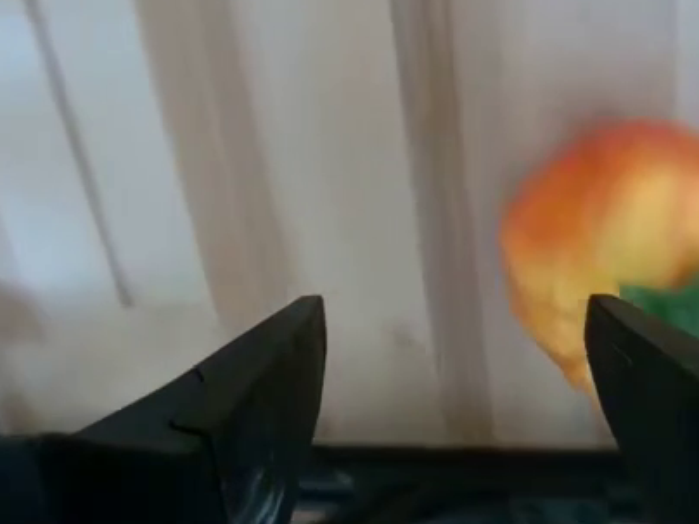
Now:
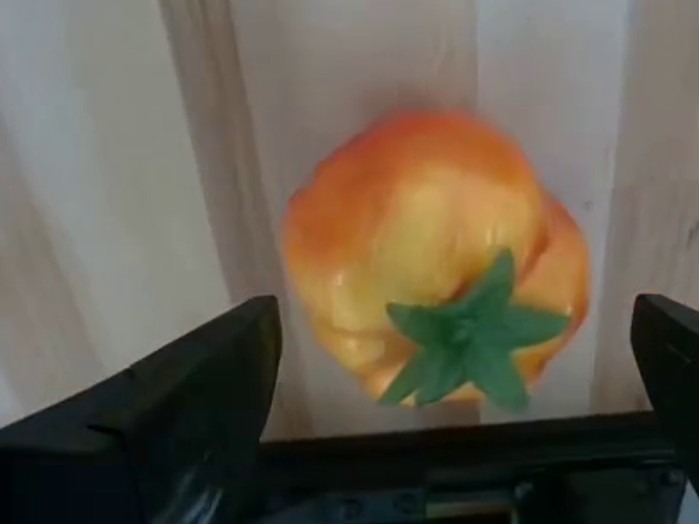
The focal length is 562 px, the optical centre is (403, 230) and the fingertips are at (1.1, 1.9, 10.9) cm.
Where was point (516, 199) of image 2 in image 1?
out of view
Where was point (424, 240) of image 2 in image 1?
[648, 232]
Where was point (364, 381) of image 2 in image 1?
[570, 369]
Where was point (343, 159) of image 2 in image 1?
[561, 162]
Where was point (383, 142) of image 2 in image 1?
[601, 145]
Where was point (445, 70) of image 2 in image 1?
[646, 87]
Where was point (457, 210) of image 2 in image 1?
[679, 205]
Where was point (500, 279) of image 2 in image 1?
out of view
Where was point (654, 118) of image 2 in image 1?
out of view
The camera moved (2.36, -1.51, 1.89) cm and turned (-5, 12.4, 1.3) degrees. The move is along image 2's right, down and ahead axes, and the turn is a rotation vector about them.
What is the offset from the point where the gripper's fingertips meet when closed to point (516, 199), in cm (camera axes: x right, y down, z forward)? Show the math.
Same point in image 1: out of view, so can't triangulate
Depth by eye ~ 13.0 cm
Right of the camera = (x - centre x) * depth / focal length = (516 - 403) * 13.0 / 562 = 2.6 cm
Down from the camera = (y - centre y) * depth / focal length = (199 - 230) * 13.0 / 562 = -0.7 cm
Offset = (right, down, depth) - fingertips = (2.6, -0.7, 13.0) - (1.1, 1.9, 10.9) = (1.5, -2.6, 2.1) cm
Between the fingers? no
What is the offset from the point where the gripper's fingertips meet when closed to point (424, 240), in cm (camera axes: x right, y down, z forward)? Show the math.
Same point in image 1: (648, 232)
Lens distortion: small
Corrected for the turn = (648, 232) rotated by (5, -12.4, -1.3) degrees = (514, 180)
Shift in x = 514 - 424 = 90 px
Pixels from centre = 514 - 403 = 111 px
Depth = (focal length * move right - pixels from centre * move ahead) / shift = (562 * 2.36 - 111 * 1.89) / 90 = (1326.32 - 209.79) / 90 = 1116.53 / 90 = 12.4 cm
Right of the camera = (x - centre x) * depth / focal length = (424 - 403) * 12.4 / 562 = 0.5 cm
Down from the camera = (y - centre y) * depth / focal length = (240 - 230) * 12.4 / 562 = 0.2 cm
Offset = (right, down, depth) - fingertips = (0.5, 0.2, 12.4) - (1.1, 1.9, 10.9) = (-0.6, -1.7, 1.5) cm
Between the fingers? no
